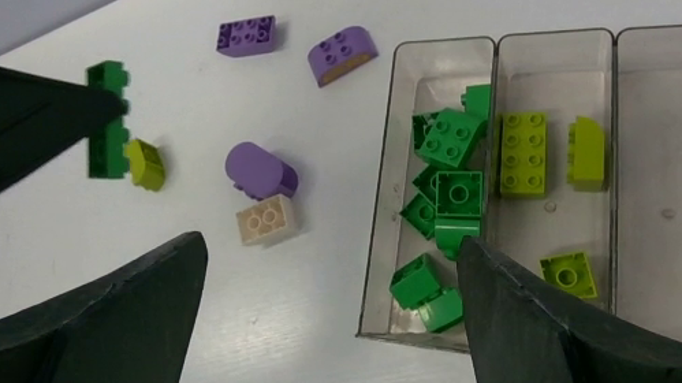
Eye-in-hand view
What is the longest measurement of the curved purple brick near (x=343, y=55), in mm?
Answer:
My estimate is 61 millimeters.
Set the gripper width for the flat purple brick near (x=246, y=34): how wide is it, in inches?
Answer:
Close to 1.5 inches.
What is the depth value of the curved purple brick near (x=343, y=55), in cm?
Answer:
I'd say 48.5 centimeters.
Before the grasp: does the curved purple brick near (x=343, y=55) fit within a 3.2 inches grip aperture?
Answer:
yep
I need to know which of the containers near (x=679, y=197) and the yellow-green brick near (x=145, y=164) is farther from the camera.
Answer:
The yellow-green brick is further away.
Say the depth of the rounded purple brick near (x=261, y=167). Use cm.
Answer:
Roughly 47.2 centimeters from the viewpoint.
